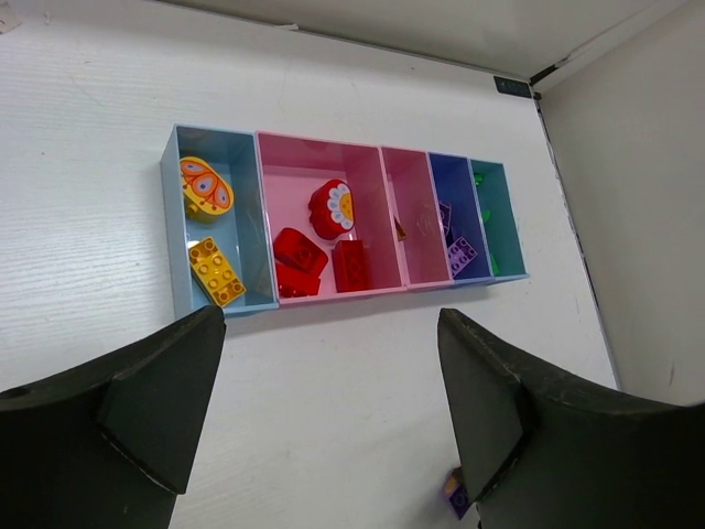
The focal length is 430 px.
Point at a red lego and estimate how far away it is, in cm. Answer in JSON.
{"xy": [350, 269], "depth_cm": 49.4}
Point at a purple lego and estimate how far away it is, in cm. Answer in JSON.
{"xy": [461, 254], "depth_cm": 55.8}
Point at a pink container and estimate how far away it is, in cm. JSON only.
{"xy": [297, 164], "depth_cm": 50.1}
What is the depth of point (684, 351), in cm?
77.6
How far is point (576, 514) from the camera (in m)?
0.065
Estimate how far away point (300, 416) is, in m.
0.450
